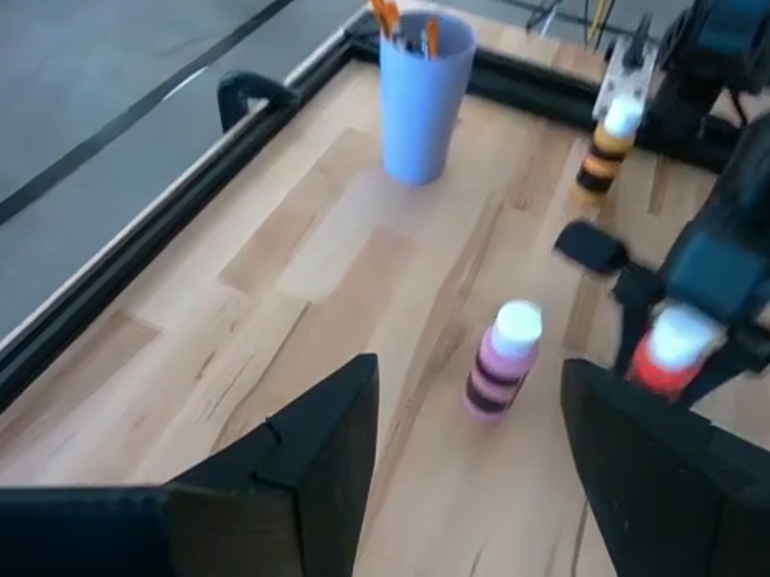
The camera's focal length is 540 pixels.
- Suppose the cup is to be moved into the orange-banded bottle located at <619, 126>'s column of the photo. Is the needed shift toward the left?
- No
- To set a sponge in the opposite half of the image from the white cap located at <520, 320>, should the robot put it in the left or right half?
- Left
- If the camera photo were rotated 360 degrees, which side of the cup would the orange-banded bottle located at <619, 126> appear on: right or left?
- Right
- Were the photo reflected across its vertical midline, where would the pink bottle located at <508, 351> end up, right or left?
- Left
